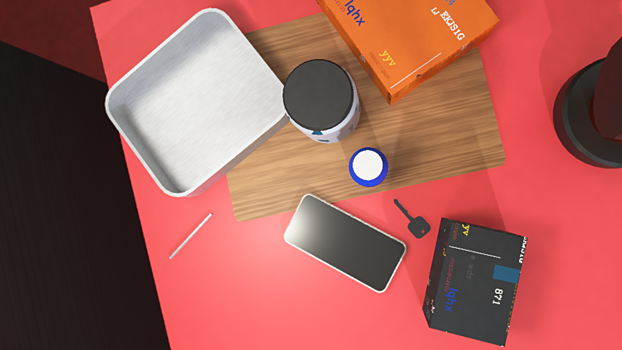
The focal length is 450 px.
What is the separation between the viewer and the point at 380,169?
458 mm

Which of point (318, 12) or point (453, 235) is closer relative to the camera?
point (453, 235)

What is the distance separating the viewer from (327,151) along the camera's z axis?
569mm

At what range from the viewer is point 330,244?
555 mm

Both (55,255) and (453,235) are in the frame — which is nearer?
(453,235)

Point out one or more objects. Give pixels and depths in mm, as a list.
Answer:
- phone (345,242): 553 mm
- jar (321,101): 462 mm
- box (473,280): 465 mm
- key (414,223): 549 mm

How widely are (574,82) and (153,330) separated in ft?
2.60

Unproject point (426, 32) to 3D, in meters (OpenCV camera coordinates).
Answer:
(0.127, -0.156, 0.495)

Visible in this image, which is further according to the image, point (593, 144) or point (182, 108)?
point (182, 108)

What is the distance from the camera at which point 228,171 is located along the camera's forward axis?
1.914ft

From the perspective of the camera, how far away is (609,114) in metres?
0.42

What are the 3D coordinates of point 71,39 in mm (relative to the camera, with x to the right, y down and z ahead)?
(-705, -398, 1330)

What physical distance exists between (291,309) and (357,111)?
0.26 m

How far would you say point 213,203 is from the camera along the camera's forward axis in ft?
1.94

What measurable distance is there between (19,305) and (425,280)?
0.51m

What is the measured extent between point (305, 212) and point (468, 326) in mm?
224

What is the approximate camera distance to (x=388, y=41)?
1.643 feet

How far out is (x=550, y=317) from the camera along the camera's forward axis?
1.724ft
